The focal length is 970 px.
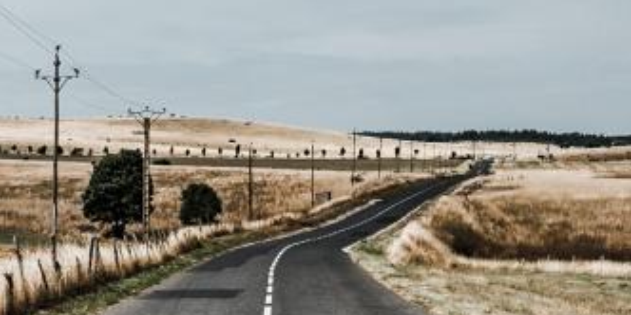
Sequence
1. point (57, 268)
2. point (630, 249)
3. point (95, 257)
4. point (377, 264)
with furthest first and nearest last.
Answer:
point (630, 249)
point (377, 264)
point (95, 257)
point (57, 268)

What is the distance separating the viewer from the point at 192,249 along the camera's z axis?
49.9m

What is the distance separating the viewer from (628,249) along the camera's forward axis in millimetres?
64503

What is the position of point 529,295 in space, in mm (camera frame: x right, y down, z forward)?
(6554, 4222, 29297)

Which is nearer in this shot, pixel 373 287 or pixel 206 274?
pixel 373 287

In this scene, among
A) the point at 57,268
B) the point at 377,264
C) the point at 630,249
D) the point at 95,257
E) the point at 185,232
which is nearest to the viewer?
the point at 57,268

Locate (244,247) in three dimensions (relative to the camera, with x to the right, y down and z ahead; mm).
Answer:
(-3878, 4943, 53050)

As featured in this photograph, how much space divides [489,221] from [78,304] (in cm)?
5718

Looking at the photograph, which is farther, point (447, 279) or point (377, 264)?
point (377, 264)

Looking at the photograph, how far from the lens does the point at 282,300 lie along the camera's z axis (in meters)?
23.7

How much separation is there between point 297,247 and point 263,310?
100 ft

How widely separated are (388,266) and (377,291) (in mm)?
11642

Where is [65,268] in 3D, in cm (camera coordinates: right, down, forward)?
(-645, 288, 2530)

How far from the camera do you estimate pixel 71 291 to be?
24.5m

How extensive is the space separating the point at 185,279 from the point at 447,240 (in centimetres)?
3414

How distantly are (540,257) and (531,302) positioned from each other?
36.4 meters

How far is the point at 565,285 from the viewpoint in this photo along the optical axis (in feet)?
118

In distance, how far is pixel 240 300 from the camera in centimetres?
2370

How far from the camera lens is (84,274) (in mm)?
26563

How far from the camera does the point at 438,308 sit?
870 inches

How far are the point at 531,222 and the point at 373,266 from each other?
40769 mm

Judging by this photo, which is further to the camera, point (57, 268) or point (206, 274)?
point (206, 274)

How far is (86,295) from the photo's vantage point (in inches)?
989
